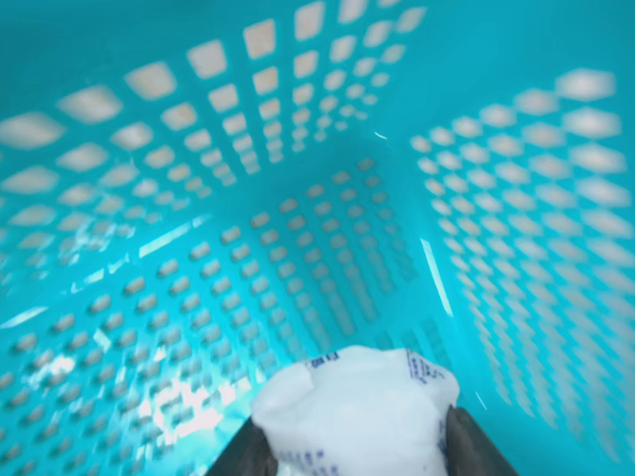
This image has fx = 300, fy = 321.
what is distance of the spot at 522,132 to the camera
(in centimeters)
8.9 centimeters

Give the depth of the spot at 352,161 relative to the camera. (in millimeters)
154 millimeters

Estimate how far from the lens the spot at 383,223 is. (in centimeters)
16.4 centimeters

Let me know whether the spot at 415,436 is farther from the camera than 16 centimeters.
no

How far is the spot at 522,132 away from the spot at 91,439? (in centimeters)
21.8 centimeters

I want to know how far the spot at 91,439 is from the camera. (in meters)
0.150 meters

